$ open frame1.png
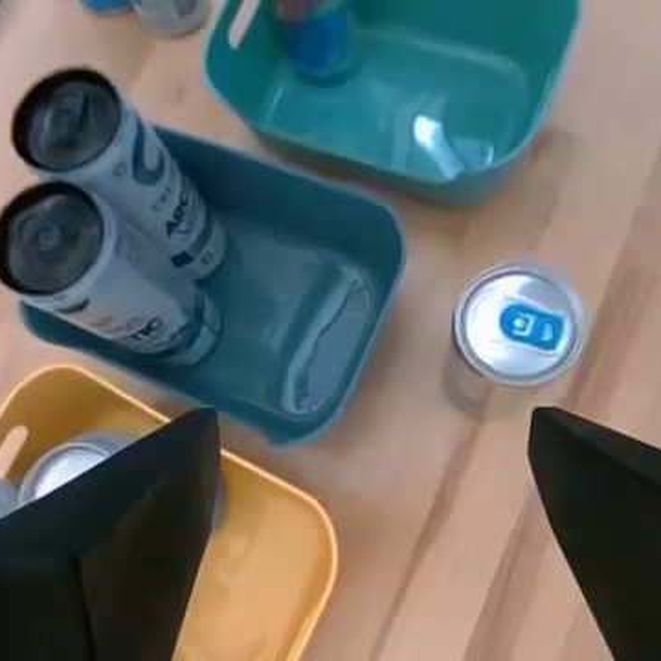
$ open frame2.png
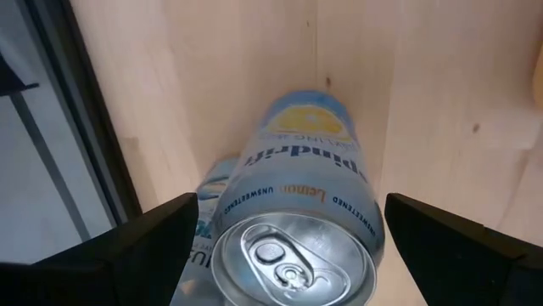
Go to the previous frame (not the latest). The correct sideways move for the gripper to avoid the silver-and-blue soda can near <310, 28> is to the right.
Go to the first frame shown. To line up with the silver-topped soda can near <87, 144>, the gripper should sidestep left.
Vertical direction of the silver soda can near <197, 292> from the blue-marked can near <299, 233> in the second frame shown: down
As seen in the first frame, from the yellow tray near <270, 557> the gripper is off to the right.
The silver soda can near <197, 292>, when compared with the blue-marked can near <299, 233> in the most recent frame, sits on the left.
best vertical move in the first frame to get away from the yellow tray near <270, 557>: up
